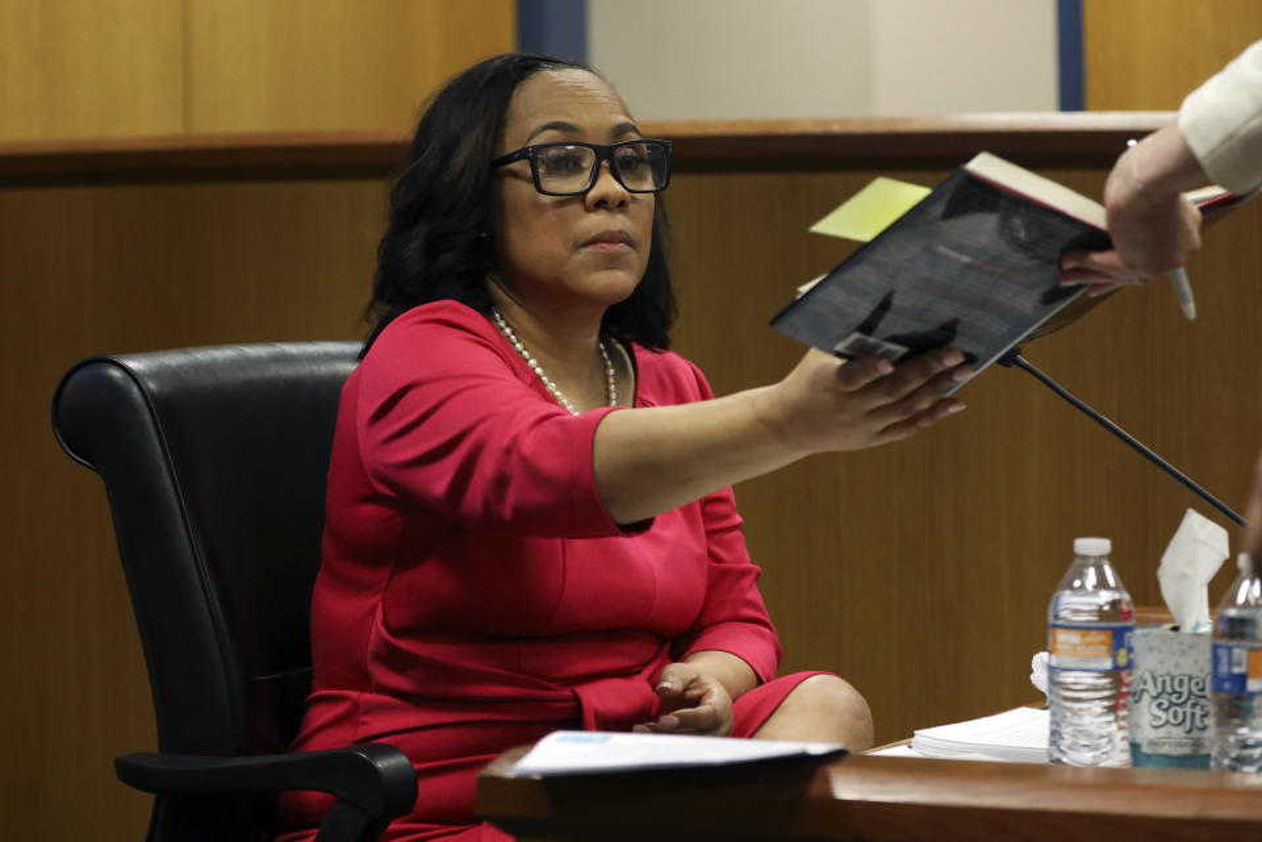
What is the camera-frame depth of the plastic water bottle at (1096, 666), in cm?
549.0
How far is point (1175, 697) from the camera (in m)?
5.453
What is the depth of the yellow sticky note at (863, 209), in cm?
545.8
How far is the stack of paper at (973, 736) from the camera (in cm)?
568.2
